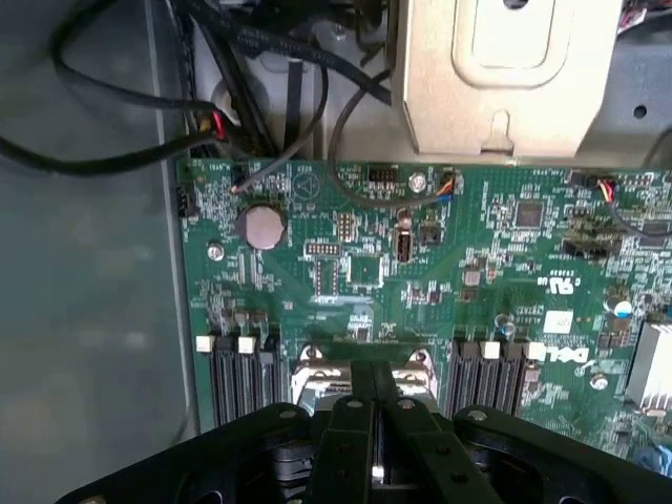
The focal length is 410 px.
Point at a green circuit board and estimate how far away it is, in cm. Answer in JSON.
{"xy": [517, 256], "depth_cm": 19.3}
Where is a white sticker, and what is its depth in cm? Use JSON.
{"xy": [559, 320], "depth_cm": 20.1}
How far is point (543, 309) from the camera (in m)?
0.200
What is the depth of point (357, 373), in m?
0.137
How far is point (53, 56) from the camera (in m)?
0.113
